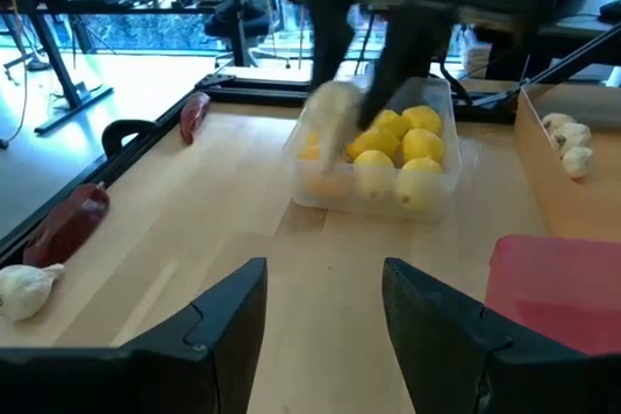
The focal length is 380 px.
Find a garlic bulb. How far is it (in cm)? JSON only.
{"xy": [18, 290], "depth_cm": 31.5}
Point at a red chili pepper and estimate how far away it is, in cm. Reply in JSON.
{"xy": [70, 223], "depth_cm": 39.5}
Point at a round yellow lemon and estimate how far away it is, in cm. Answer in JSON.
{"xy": [423, 145], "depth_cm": 45.0}
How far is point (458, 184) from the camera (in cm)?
45.8
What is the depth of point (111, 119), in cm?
268.8
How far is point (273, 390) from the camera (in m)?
0.276
